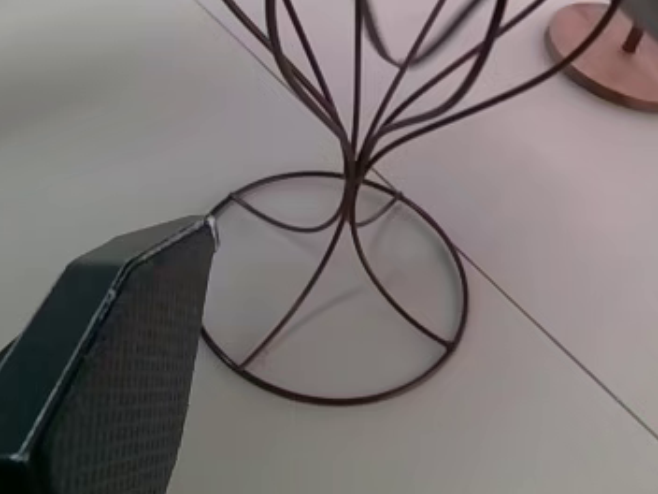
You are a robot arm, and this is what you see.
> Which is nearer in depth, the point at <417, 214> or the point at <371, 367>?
the point at <371, 367>
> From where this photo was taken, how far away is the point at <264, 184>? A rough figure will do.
413 mm
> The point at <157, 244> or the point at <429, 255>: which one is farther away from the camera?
the point at <429, 255>
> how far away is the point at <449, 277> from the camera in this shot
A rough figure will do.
400 mm
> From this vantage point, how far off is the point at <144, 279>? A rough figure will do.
80 mm
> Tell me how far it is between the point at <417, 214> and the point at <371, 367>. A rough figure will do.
106 mm
